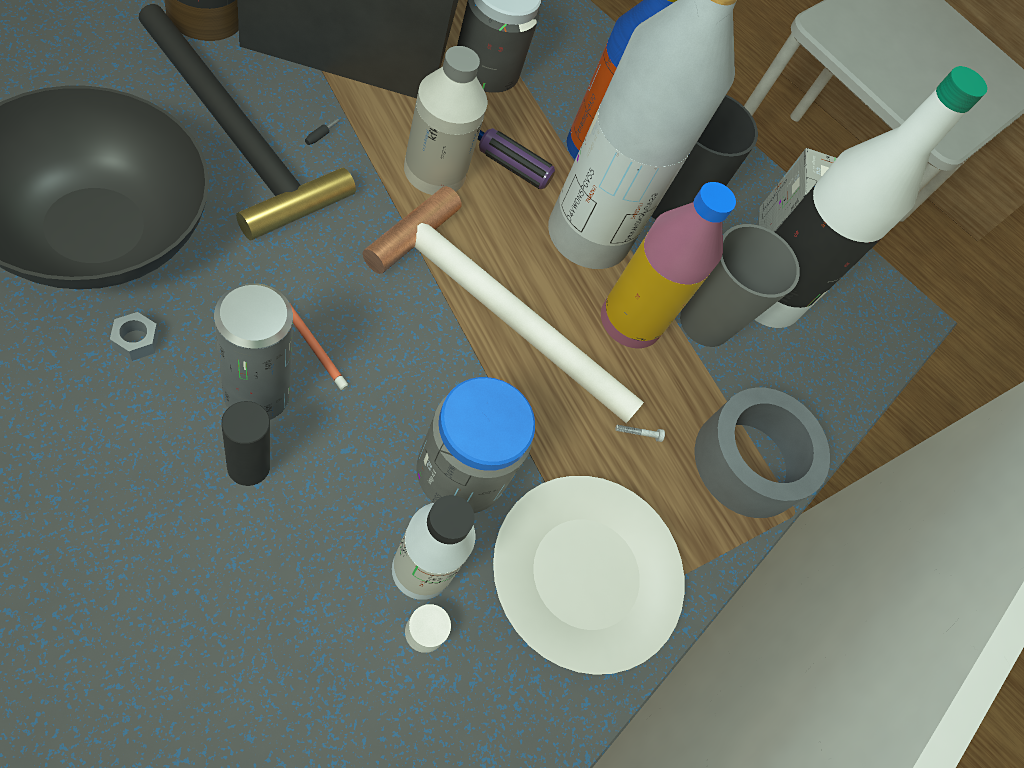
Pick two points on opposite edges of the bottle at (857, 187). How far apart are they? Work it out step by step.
Actual size ≈ 7.3 cm
Edges: (833, 163), (894, 224)
Size in pixels = √((894 - 833)² + (224 - 163)²) = 86 px
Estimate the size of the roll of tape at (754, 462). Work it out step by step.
Actual size ≈ 11.7 cm
Edges: (716, 498), (808, 411)
Size in pixels = √((808 - 716)² + (498 - 411)²) = 127 px
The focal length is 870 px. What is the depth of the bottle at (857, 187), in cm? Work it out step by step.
Distance from the camera = focal length × actual size / size in pixels = 870 × 7.3 / 86 = 73.8 cm
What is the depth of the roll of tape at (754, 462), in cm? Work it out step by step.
Distance from the camera = focal length × actual size / size in pixels = 870 × 11.7 / 127 = 80.1 cm
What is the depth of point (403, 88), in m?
0.90
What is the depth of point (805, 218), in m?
0.78
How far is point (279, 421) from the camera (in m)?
0.71
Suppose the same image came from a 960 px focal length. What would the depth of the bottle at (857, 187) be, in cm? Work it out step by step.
Distance from the camera = focal length × actual size / size in pixels = 960 × 7.3 / 86 = 81.5 cm
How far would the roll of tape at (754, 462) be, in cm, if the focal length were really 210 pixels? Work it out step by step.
Distance from the camera = focal length × actual size / size in pixels = 210 × 11.7 / 127 = 19.3 cm
